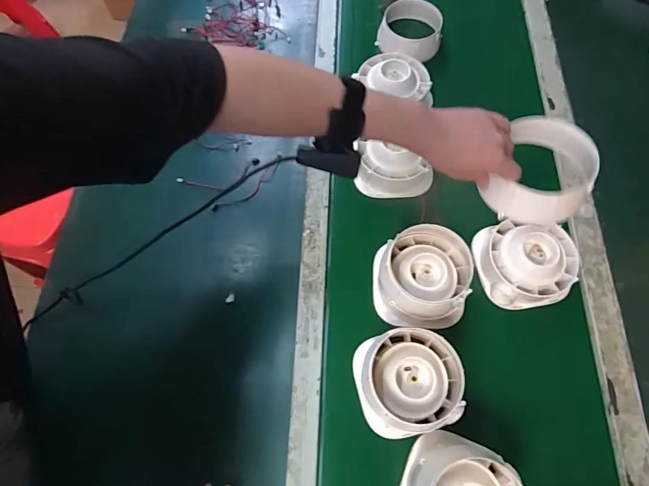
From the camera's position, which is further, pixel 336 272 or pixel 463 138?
pixel 336 272

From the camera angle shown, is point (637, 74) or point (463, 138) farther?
point (637, 74)

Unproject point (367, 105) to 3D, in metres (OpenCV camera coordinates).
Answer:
(0.041, -0.133, 0.379)

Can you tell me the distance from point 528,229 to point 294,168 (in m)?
0.388

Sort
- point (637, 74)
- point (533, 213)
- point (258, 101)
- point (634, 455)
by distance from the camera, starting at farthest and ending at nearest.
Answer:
point (637, 74), point (634, 455), point (533, 213), point (258, 101)

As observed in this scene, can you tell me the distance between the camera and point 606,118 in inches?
29.31

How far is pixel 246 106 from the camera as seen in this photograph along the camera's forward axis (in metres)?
0.371

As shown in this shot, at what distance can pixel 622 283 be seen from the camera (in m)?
0.611

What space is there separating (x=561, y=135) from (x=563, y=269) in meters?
0.214

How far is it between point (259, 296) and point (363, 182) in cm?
25.7

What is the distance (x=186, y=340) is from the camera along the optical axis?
60.0cm

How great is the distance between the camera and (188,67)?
31.0cm

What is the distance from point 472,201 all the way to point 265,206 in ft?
1.309

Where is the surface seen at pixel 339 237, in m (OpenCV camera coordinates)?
(0.031, -0.012, 0.845)

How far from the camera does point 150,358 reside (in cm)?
58.3

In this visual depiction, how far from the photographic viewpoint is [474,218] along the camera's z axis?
2.522ft

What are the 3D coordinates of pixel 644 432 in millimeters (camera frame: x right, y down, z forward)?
(429, 255, 527)

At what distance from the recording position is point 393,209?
2.610 feet

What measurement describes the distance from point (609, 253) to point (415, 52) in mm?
497

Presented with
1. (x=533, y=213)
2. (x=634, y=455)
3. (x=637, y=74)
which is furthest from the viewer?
(x=637, y=74)

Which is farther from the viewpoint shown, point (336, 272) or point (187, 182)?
point (336, 272)

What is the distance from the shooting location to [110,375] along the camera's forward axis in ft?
1.839

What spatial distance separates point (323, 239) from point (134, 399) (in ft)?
1.168
